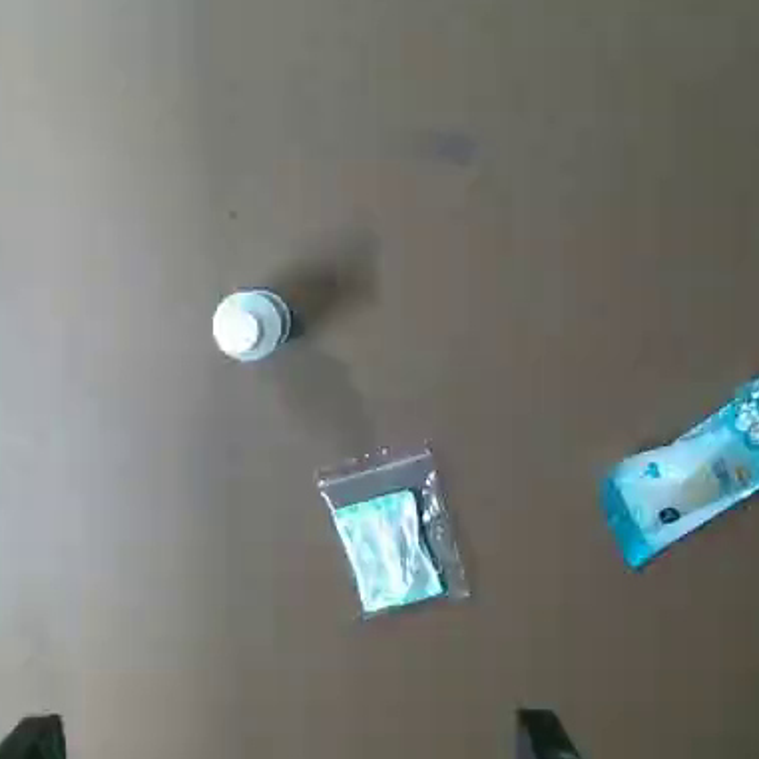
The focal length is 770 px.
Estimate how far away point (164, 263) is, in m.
0.57
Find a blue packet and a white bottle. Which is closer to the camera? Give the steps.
Blue packet: at (666, 491), depth ≈ 57.5 cm
White bottle: at (250, 321), depth ≈ 48.1 cm
Comparison: 48.1 < 57.5
Closer to the camera: white bottle
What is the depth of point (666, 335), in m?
0.56
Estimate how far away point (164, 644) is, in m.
0.64
